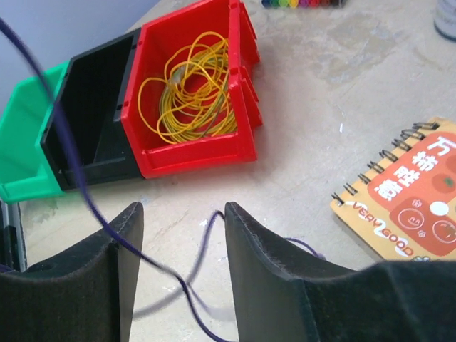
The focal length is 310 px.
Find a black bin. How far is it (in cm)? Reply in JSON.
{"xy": [95, 80], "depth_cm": 43.4}
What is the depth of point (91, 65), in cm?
41.4
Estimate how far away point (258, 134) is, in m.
0.314
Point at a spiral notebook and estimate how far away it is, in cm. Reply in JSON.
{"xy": [410, 206], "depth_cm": 21.1}
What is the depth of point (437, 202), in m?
0.204
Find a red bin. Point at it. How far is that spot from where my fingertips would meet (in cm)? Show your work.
Where the fingertips would meet: pixel (183, 207), depth ≈ 15.0 cm
Red bin: pixel (219, 16), depth ≈ 33.5 cm
Ahead = object depth - fingertip depth = 33.5 - 15.0 = 18.5 cm
Right of the fingertips ≈ 3.7 cm
Down from the fingertips ≈ -18.9 cm
Total distance = √(ahead² + right² + down²) = √(18.5² + 3.7² + (-18.9)²) = 26.7 cm
